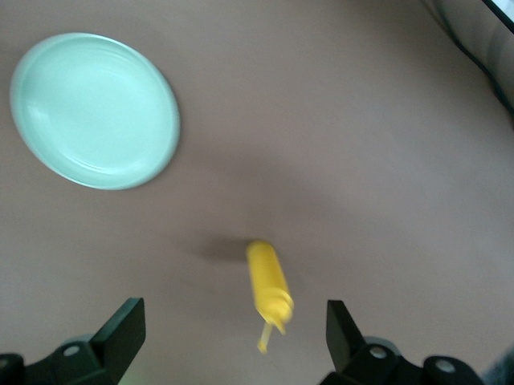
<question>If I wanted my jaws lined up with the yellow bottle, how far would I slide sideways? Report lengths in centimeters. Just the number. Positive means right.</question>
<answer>3</answer>
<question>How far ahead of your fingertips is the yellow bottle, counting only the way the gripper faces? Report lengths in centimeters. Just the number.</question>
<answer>23</answer>
